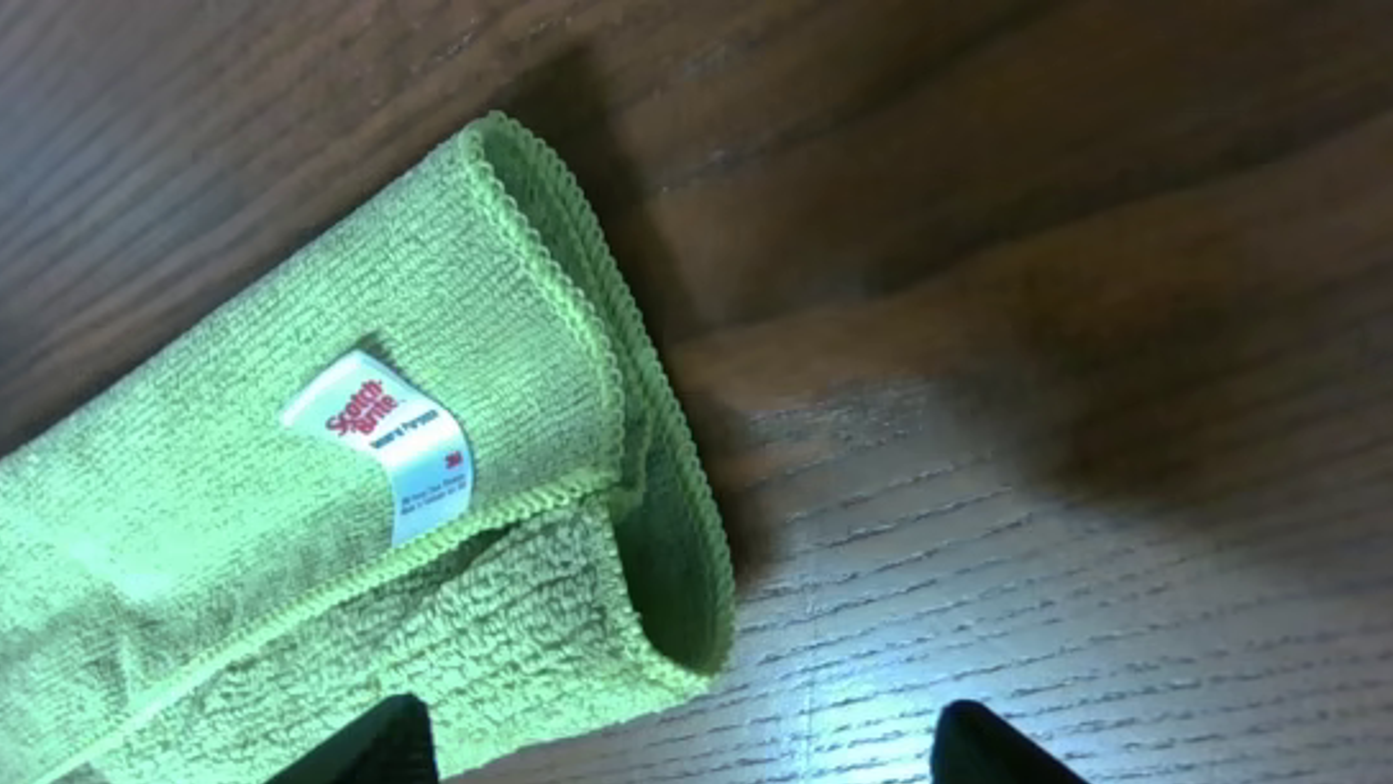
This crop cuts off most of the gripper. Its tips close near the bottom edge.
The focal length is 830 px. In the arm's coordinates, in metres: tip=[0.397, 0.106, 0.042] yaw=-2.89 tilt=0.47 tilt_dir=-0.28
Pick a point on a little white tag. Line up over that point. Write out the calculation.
Little white tag: at (362, 408)
Where the gripper would land: (798, 611)
Error right in the image ≈ -0.070 m
Error up in the image ≈ 0.033 m
Image right, in the arm's axes = (cos(yaw), sin(yaw)) = (cos(-2.89), sin(-2.89)) = (-0.969, -0.249)
Image up, in the arm's axes = (-sin(yaw), cos(yaw)) = (0.249, -0.969)
Move = error right · image right + error up · image up = -0.070 · (-0.969, -0.249) + 0.033 · (0.249, -0.969) = (0.076, -0.015) m
New position = tip + move = (0.397, 0.106) + (0.076, -0.015) = (0.473, 0.091) m
Length of the move = √(0.076² + (-0.015)²) = 0.077 m
Lined up already (within 0.02 m)? 0.077 ≥ 0.02, so no
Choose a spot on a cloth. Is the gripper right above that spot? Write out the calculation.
Cloth: at (152, 613)
Where the gripper would land: (798, 611)
Error right in the image ≈ -0.144 m
Error up in the image ≈ -0.019 m
Image right, in the arm's axes = (cos(yaw), sin(yaw)) = (cos(-2.89), sin(-2.89)) = (-0.969, -0.249)
Image up, in the arm's axes = (-sin(yaw), cos(yaw)) = (0.249, -0.969)
Move = error right · image right + error up · image up = -0.144 · (-0.969, -0.249) + (-0.019) · (0.249, -0.969) = (0.135, 0.054) m
New position = tip + move = (0.397, 0.106) + (0.135, 0.054) = (0.532, 0.160) m
Length of the move = √(0.135² + 0.054²) = 0.145 m
Lined up (within 0.02 m)? 0.145 ≥ 0.02, so no
